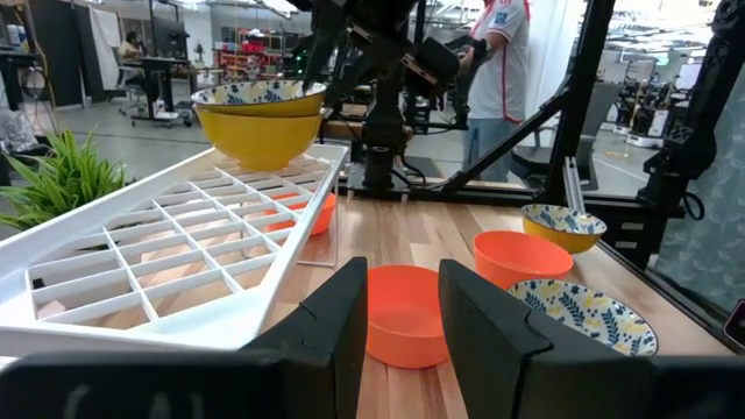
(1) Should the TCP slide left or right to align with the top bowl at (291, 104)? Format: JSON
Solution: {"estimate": "left"}
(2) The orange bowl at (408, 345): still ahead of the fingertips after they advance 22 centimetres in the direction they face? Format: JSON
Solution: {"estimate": false}
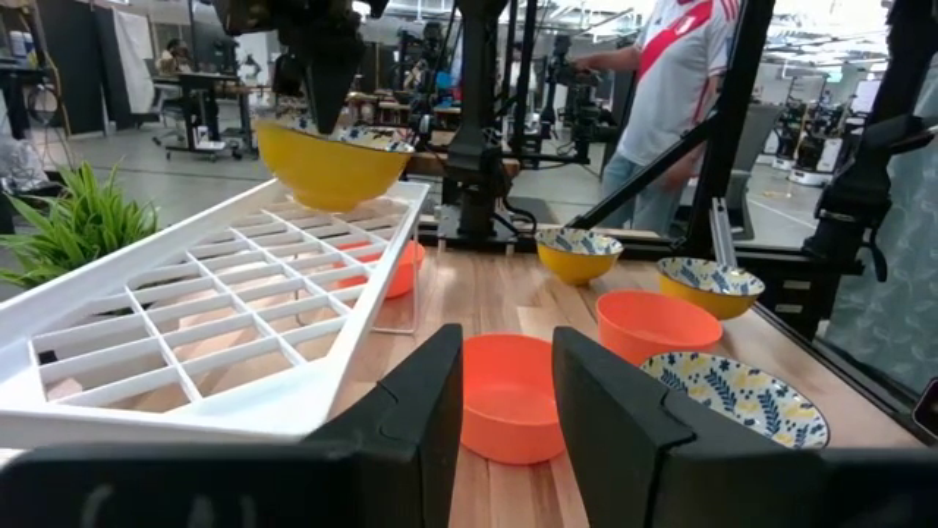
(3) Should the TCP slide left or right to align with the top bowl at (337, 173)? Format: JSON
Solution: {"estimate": "left"}
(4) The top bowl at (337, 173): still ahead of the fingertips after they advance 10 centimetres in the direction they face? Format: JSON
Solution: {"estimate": true}
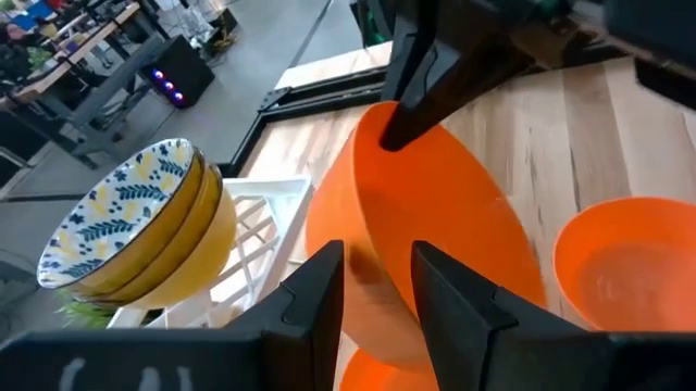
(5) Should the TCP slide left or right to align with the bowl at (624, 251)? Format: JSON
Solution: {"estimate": "right"}
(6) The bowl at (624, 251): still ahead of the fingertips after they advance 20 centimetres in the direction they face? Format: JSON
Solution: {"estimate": false}
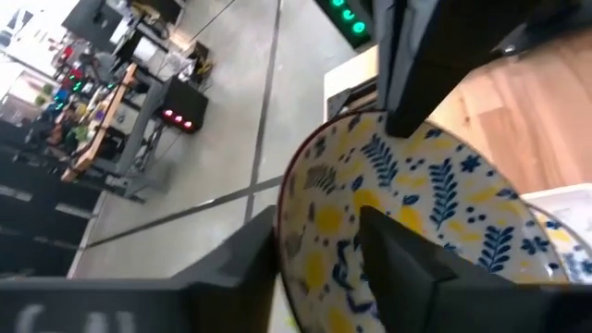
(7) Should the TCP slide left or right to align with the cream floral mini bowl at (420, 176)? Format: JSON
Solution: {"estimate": "right"}
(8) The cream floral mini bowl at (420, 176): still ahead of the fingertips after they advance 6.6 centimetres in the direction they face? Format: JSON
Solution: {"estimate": false}
